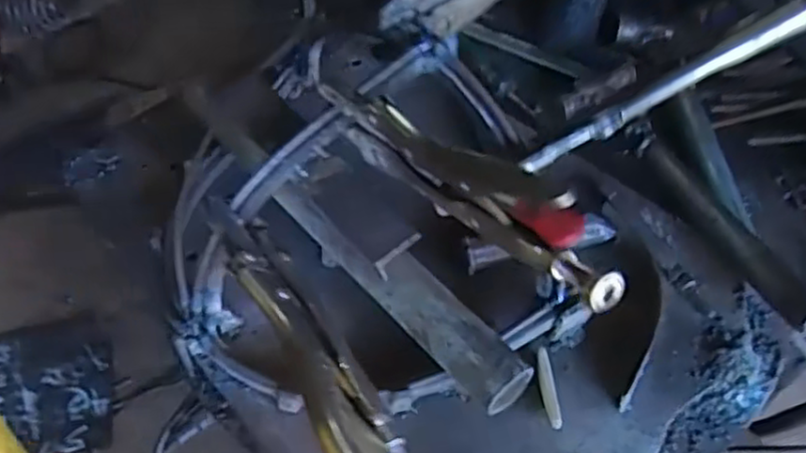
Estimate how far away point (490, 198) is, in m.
0.30
